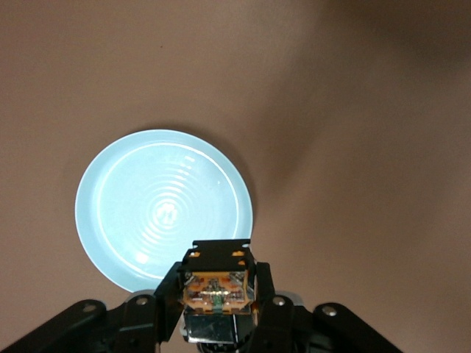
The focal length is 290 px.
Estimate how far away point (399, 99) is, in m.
0.298
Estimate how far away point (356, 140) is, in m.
0.305
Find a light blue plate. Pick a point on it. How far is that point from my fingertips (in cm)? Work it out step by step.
Where the fingertips would meet: at (219, 287), depth ≈ 16.4 cm
Light blue plate: at (159, 191), depth ≈ 30.6 cm
Ahead = object depth - fingertip depth = 30.6 - 16.4 = 14.2 cm
Right of the fingertips ≈ -7.4 cm
Down from the fingertips ≈ -4.9 cm
Distance = √(ahead² + right² + down²) = √(14.2² + (-7.4)² + (-4.9)²) = 16.7 cm
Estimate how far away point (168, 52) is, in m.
0.286
